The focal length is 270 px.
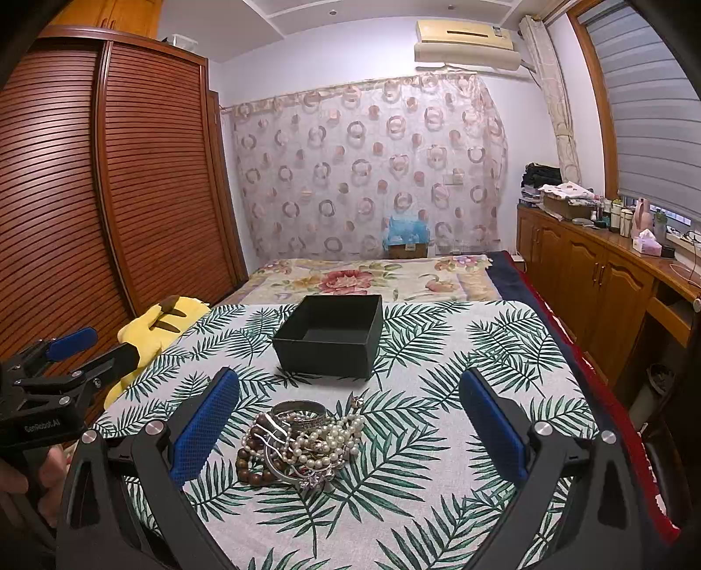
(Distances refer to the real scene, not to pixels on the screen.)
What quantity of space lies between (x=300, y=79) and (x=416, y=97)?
99.8cm

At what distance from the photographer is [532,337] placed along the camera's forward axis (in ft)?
1.13

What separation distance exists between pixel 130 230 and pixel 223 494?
1.01m

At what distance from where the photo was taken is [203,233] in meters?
1.22

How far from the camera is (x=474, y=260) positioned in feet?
4.59

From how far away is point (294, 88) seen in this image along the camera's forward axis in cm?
177.4

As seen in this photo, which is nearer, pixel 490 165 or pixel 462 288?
pixel 462 288

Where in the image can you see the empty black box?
(329,338)

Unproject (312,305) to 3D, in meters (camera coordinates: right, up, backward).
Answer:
(-0.062, -0.016, -0.450)

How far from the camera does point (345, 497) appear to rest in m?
0.19

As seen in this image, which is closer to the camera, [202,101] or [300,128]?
[202,101]

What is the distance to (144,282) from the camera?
837 mm

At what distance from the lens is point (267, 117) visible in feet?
6.21

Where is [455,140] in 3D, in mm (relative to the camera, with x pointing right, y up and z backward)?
(840, 1227, -1764)

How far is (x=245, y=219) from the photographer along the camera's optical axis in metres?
2.33

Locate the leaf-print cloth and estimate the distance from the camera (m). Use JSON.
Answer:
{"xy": [460, 351], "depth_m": 0.355}

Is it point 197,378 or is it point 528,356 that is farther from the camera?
point 197,378

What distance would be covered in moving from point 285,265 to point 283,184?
96.8cm

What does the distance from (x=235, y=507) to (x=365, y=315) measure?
0.33 m
